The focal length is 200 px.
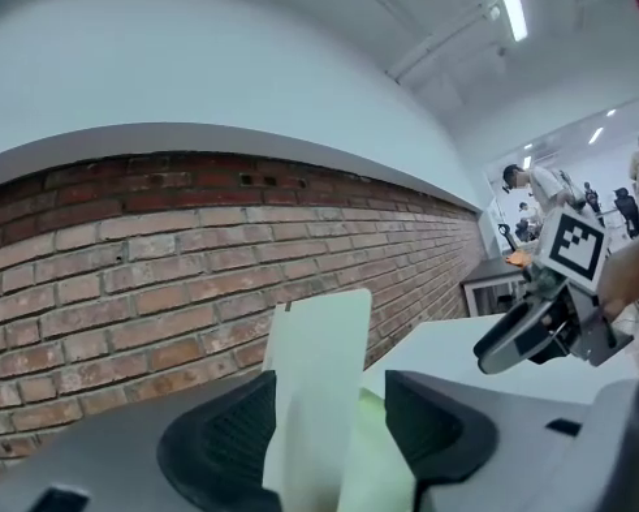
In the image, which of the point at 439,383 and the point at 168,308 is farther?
the point at 168,308

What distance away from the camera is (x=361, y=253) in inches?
29.43

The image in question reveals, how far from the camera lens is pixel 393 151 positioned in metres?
0.902

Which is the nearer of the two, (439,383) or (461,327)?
(439,383)

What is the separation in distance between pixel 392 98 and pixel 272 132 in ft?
4.553

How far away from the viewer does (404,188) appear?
1157 mm

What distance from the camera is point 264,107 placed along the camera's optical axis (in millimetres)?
500

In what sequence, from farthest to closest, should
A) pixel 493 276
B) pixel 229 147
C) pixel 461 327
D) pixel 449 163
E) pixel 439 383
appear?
pixel 449 163 → pixel 493 276 → pixel 461 327 → pixel 229 147 → pixel 439 383

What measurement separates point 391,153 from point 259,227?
0.738 meters

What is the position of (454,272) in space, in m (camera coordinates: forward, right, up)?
(1.323, 1.045, -0.112)

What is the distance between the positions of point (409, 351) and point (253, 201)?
663mm

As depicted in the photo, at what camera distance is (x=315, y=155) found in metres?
0.634

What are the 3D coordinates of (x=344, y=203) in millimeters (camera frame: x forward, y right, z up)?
(779, 97, 210)

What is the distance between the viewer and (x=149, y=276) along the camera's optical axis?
0.360 m

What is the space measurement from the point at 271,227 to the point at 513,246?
2.909 m

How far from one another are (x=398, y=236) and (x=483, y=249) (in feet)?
7.723

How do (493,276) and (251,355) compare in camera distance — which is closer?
(251,355)

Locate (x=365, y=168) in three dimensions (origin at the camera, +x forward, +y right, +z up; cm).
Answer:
(78.7, 18.6, 36.9)

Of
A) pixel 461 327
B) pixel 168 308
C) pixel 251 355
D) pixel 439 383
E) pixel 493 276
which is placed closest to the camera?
pixel 439 383

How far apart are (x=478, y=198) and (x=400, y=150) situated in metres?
2.393

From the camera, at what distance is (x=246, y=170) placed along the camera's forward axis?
0.576m

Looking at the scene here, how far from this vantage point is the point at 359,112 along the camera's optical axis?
0.834m

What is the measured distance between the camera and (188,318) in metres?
0.380
